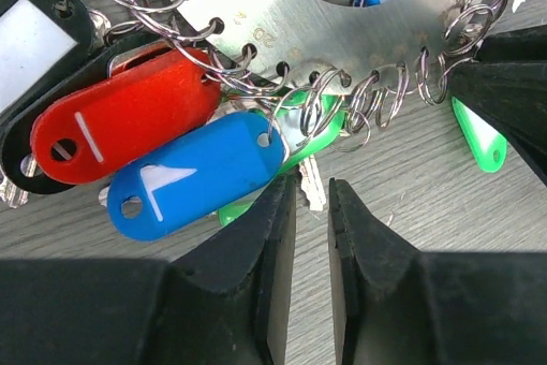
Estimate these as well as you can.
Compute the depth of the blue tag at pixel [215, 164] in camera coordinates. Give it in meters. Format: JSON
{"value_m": 0.122}

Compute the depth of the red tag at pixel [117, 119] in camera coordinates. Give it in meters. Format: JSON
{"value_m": 0.107}

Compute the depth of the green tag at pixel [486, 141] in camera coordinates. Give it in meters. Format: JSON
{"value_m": 0.197}

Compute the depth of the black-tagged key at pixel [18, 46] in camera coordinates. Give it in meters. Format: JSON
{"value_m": 0.104}

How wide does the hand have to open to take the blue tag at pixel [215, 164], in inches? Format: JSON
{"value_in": 0.8}

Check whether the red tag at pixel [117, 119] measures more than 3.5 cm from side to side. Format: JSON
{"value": false}

